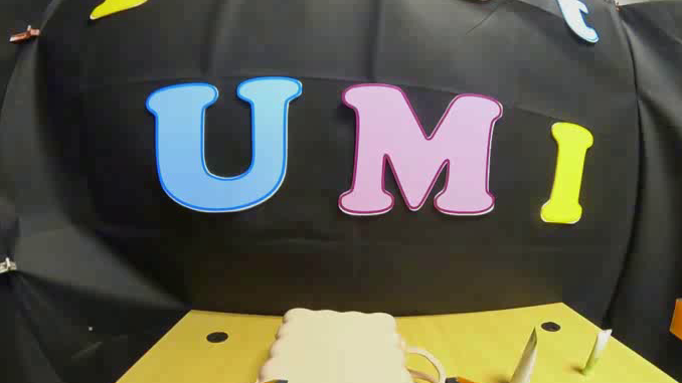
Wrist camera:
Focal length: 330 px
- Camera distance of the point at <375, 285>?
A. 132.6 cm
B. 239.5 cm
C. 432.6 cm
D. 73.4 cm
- D
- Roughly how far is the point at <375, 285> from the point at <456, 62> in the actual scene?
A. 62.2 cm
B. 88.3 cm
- A
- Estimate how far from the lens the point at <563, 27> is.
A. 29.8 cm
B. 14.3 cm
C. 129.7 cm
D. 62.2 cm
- D
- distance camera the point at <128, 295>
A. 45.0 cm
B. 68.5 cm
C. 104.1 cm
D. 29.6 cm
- B
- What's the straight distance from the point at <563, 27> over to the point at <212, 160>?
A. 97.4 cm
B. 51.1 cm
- A
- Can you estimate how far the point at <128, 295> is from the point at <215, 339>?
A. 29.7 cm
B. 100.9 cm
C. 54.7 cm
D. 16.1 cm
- A
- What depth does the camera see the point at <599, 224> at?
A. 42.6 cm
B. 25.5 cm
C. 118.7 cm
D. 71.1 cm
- D
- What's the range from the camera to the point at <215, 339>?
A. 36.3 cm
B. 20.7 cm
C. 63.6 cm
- C
